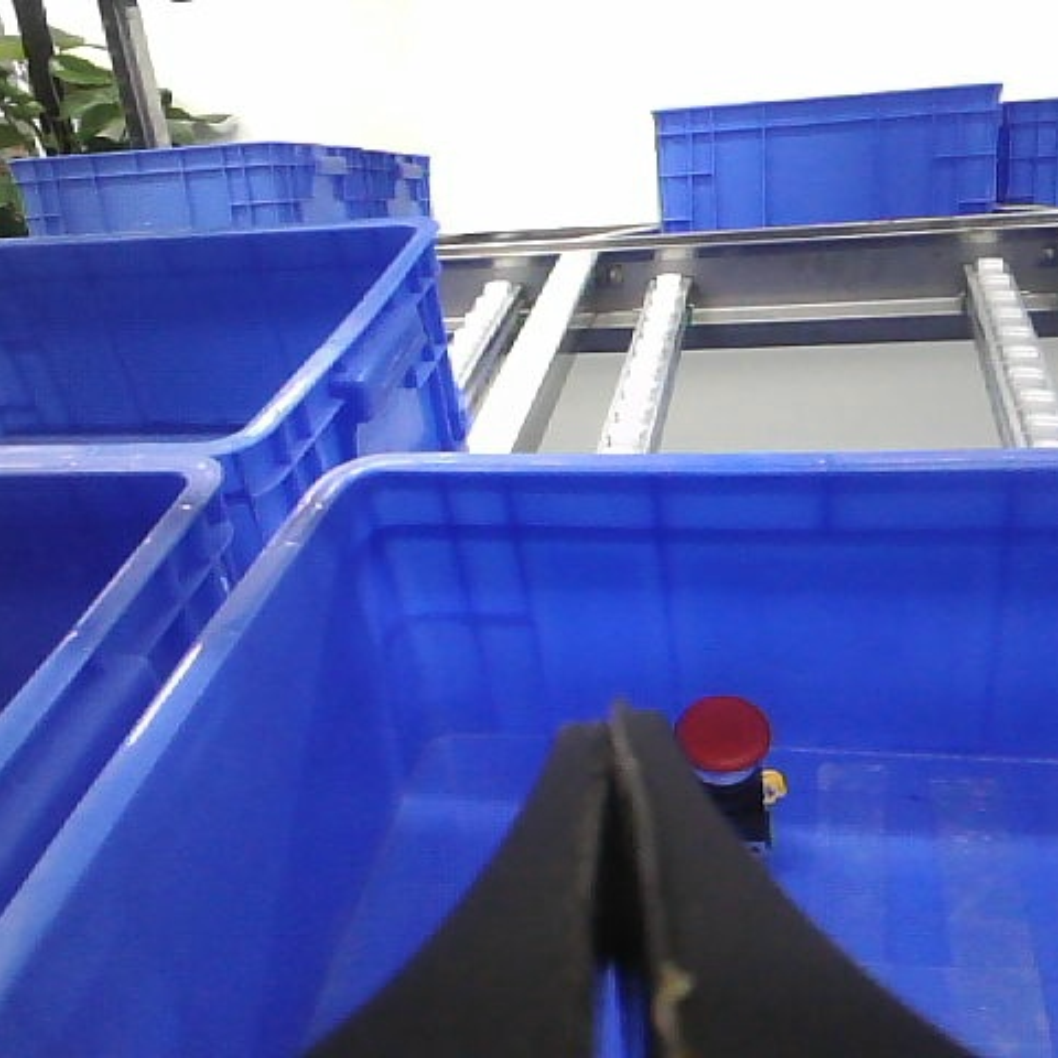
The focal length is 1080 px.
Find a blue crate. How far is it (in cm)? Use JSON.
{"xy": [878, 155], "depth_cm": 138.0}
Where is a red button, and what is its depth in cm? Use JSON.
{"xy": [721, 732], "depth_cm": 43.3}
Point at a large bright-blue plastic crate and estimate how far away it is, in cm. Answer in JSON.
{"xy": [1021, 666], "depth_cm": 46.8}
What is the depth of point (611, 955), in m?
0.096
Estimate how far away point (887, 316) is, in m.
1.056
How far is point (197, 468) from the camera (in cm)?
48.4
